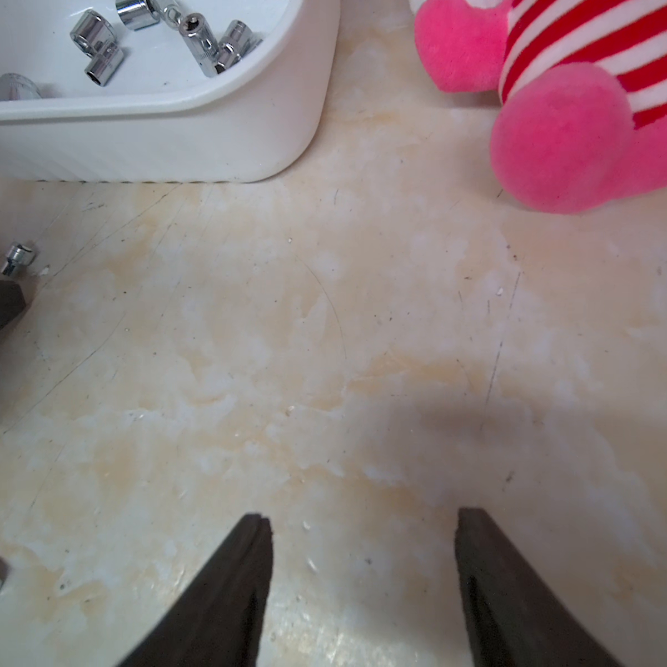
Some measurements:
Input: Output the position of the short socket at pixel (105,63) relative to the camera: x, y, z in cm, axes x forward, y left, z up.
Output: (25.0, 16.9, 16.5)
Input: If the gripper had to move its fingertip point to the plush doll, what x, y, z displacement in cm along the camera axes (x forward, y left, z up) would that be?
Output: (2.9, -9.2, 12.6)
